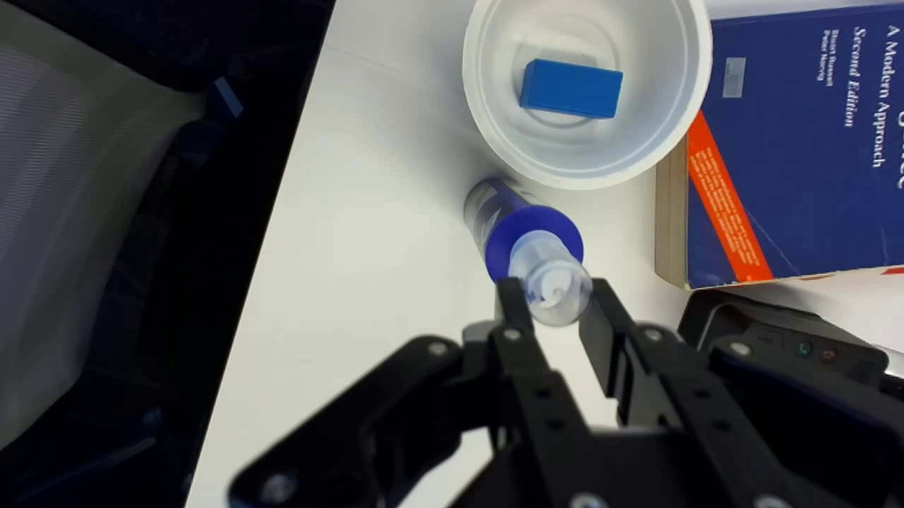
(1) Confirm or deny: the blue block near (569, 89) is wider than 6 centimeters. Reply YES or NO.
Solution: NO
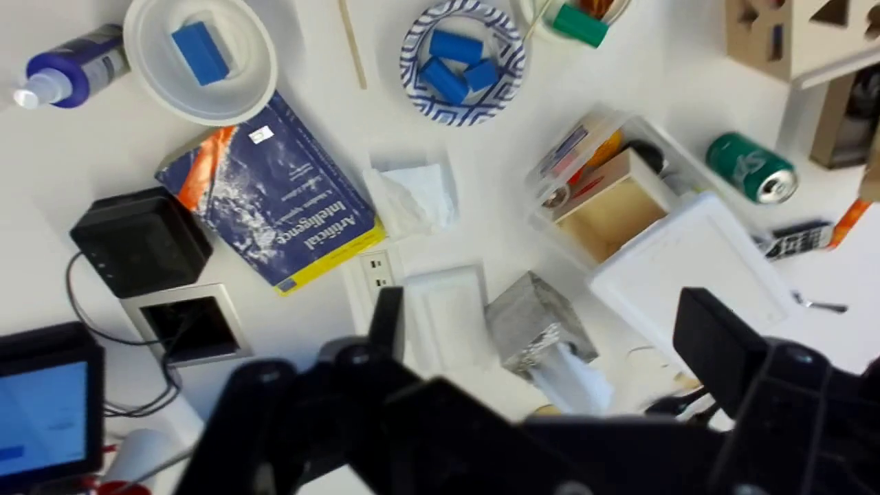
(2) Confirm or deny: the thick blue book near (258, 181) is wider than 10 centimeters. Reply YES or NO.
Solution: YES
